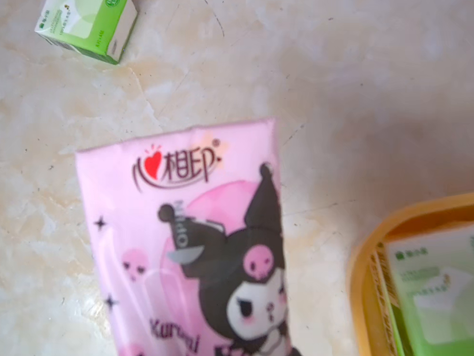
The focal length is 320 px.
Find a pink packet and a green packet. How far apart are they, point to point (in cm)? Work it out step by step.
Pink packet: at (181, 192), depth ~ 7.1 cm
Green packet: at (88, 14), depth ~ 27.4 cm
Offset in the image plane ~ 16.9 cm
Depth offset = 27.4 - 7.1 = 20.3 cm
Total distance = sqrt(offset in the image plane**2 + depth offset**2) = sqrt(16.9**2 + 20.3**2) = 26.4 cm
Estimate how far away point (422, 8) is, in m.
0.259
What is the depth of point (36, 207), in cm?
29.0
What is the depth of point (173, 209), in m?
0.071
